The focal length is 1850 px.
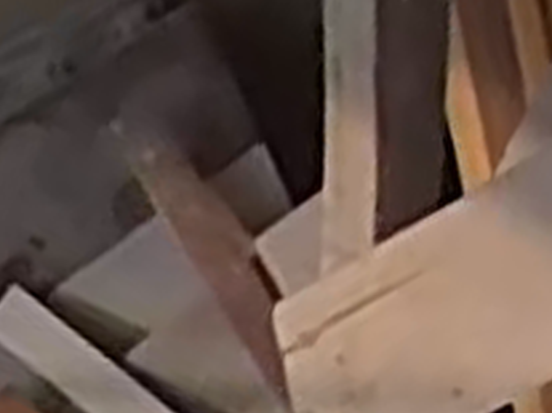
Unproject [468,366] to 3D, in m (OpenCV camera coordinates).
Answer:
(0.101, 0.085, 0.975)

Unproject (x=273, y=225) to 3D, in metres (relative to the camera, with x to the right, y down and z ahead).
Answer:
(-0.002, 0.018, 1.794)

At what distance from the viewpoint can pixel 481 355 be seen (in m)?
0.966

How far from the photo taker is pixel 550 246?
87.5 cm

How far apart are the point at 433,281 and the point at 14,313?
71.3cm

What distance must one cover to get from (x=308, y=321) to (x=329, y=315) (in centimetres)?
2.1

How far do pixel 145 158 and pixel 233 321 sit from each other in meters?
0.182

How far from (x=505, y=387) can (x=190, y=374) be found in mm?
767

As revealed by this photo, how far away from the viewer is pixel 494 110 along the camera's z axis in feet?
5.253

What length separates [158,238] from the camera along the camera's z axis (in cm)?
168.8

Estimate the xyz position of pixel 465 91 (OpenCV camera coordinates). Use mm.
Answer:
(162, -99, 1582)

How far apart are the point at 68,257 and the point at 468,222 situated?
2.730ft

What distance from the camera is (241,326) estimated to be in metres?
1.763

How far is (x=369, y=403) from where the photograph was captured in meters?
1.049

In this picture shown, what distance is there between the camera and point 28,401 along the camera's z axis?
5.354ft

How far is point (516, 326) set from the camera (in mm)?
937

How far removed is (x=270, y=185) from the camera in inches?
71.79
